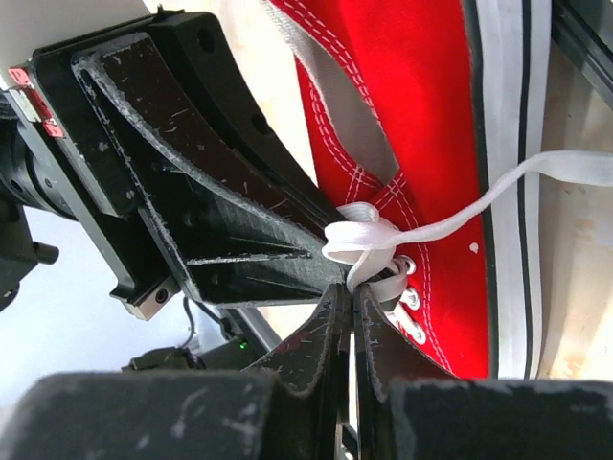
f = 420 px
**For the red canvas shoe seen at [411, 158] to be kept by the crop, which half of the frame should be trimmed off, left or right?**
Left

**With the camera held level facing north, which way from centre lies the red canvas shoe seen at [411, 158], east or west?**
East

